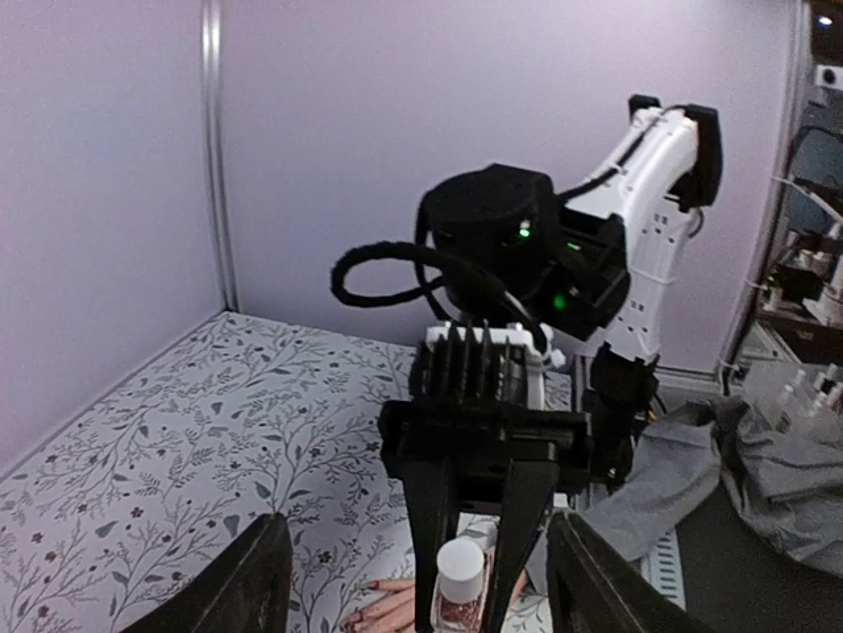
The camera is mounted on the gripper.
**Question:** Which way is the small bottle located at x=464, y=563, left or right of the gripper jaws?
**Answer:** Right

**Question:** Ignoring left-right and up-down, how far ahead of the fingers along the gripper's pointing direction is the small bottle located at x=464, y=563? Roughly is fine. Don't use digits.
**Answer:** Twenty millimetres

